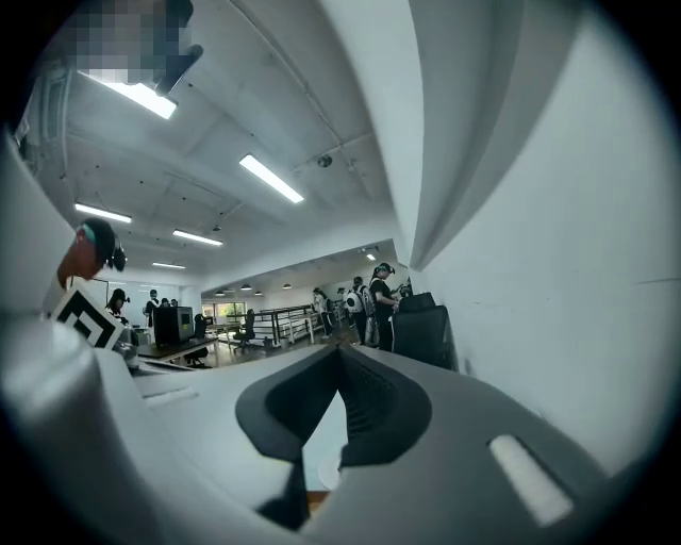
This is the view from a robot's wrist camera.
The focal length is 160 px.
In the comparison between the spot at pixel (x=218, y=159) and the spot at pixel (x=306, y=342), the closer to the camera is the spot at pixel (x=218, y=159).
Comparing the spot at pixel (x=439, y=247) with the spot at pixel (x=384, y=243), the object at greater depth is the spot at pixel (x=384, y=243).
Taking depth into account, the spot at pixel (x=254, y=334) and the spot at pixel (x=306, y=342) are 1.4 meters apart.
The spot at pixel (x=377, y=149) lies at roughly 2.0 meters from the camera.
